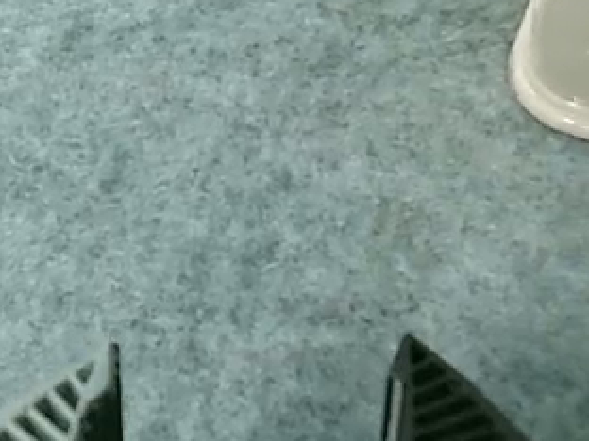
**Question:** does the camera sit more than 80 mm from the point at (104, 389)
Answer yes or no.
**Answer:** Yes.

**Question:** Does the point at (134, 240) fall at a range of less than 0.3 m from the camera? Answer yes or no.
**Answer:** Yes.

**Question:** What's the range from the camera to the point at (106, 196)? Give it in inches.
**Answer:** 6.8

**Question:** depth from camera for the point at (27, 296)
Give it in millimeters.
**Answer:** 166

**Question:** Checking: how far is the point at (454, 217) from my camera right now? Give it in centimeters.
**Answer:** 16.7

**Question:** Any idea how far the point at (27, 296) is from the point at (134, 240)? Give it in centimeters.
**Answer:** 2.4

